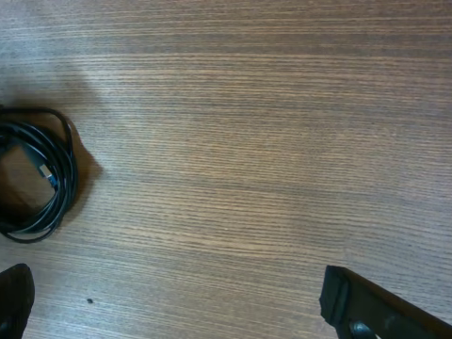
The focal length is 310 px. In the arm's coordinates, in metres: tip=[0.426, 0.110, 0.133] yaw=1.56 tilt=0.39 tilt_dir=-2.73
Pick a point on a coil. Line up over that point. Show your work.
Coil: pixel (21, 184)
Spot straight below the gripper: (214, 201)
Offset right in the image ≈ -0.170 m
Offset up in the image ≈ 0.008 m
Image right, in the arm's axes = (cos(yaw), sin(yaw)) = (cos(1.56), sin(1.56)) = (0.011, 1.000)
Image up, in the arm's axes = (-sin(yaw), cos(yaw)) = (-1.000, 0.011)
Move = offset right × image right + offset up × image up = -0.170 × (0.011, 1.000) + 0.008 × (-1.000, 0.011) = (-0.010, -0.170) m
Goal = tip + move = (0.426, 0.110) + (-0.010, -0.170) = (0.416, -0.060) m
Length of the move = √((-0.010)² + (-0.170)²) = 0.170 m
Lined up already (within 0.02 m)? 0.170 ≥ 0.02, so no
